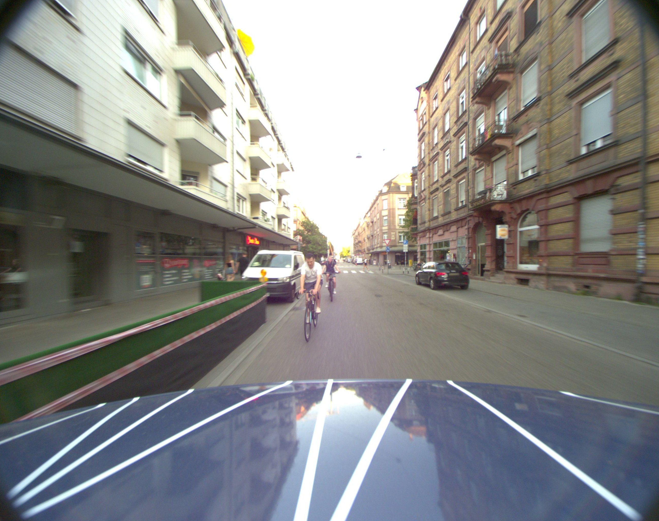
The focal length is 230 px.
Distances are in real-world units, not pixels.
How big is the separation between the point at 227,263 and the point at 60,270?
634 centimetres

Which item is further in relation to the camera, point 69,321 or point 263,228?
point 263,228

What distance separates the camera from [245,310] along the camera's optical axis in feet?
15.2

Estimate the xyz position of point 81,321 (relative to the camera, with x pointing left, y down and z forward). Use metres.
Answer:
(6.44, 1.58, 6.07)

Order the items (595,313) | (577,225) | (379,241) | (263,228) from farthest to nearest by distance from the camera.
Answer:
(379,241) > (263,228) > (577,225) > (595,313)

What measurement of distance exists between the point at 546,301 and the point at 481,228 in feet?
28.5

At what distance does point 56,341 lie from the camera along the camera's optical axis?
15.2 feet

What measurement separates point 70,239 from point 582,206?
17501mm

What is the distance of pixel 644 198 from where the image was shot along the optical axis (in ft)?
23.0

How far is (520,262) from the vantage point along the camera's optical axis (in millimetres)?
12123

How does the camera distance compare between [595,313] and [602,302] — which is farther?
[602,302]

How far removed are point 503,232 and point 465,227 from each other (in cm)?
488

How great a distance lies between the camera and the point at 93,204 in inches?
264

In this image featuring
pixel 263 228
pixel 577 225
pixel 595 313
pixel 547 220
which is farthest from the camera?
pixel 263 228

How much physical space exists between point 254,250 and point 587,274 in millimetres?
20562

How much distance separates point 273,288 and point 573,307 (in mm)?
9833

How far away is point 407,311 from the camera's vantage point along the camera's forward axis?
7.45 meters

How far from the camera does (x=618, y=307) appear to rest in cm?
716

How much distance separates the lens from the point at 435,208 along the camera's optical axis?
2247 centimetres

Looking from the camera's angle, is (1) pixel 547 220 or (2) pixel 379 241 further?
(2) pixel 379 241

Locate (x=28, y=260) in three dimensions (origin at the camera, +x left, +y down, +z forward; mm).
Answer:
(6747, 0, 5253)

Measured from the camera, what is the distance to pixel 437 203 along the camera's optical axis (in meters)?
22.1

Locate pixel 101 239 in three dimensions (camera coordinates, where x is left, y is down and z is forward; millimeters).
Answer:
(6873, -640, 7083)
